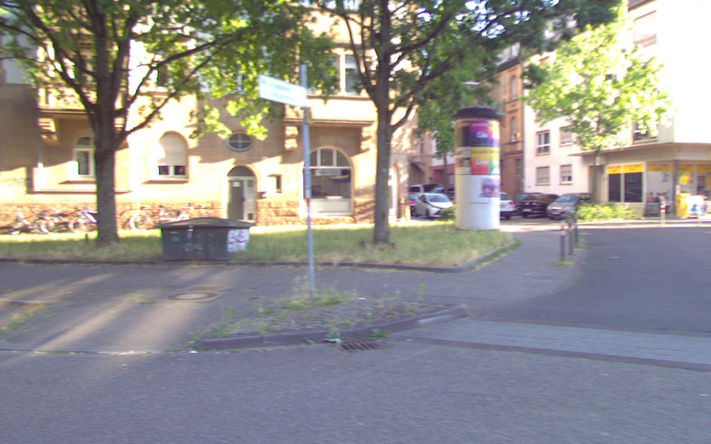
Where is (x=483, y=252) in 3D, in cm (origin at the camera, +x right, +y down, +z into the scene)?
(283, 65, 1302)

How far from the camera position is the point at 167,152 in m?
26.1

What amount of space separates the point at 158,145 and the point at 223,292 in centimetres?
1833

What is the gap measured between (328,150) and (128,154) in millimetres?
9082

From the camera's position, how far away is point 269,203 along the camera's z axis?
87.8 ft

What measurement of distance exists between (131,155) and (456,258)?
18.4 m

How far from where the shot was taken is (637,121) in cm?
2857

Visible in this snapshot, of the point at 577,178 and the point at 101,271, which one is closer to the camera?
the point at 101,271

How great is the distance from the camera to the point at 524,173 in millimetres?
48287

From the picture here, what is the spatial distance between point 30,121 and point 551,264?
2145cm

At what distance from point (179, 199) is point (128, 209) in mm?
1985

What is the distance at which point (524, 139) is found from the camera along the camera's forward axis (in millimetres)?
48168

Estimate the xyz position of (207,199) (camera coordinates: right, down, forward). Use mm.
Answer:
(-6250, -941, 26333)

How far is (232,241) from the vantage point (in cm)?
1238

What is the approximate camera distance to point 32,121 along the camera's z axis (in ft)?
80.7

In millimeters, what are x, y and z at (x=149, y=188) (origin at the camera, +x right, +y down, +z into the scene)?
(-8509, -1396, 25837)

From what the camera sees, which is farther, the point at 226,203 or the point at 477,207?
the point at 226,203

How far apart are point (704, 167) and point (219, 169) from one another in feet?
92.6

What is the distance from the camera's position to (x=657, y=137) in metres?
32.6

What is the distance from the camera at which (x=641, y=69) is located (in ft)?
96.8

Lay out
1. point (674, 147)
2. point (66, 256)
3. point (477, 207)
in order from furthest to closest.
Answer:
point (674, 147), point (477, 207), point (66, 256)

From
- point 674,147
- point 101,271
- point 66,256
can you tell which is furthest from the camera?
point 674,147
